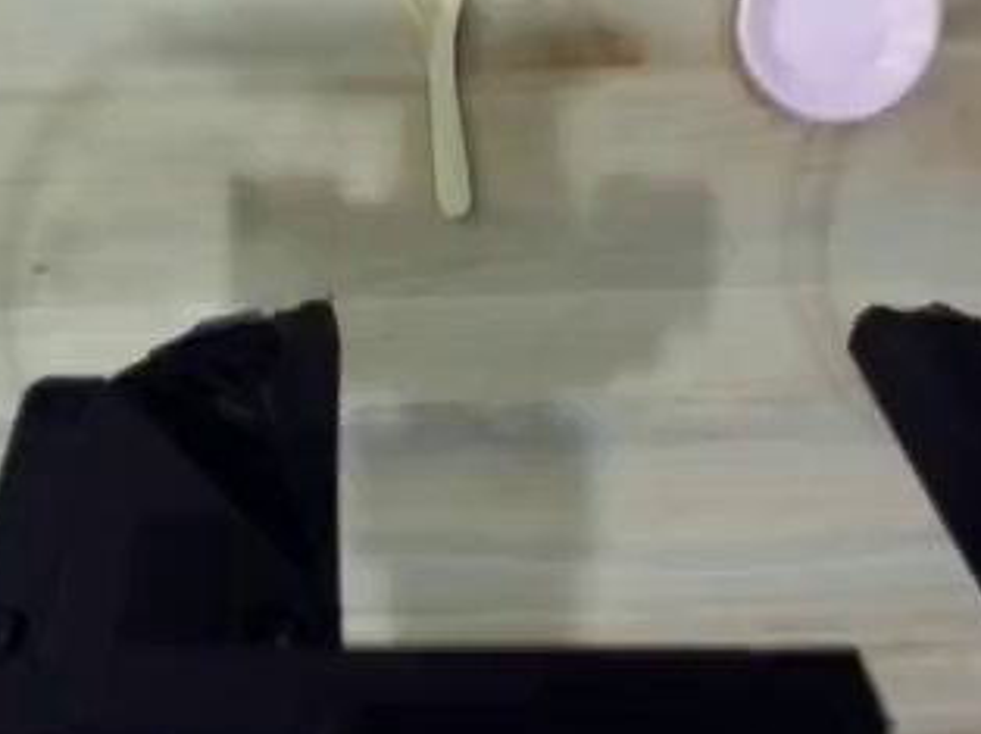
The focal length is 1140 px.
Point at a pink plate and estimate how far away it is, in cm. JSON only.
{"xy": [838, 1], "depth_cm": 45.6}
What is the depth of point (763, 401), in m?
0.48
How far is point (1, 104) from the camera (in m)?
0.47
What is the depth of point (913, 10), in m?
0.45
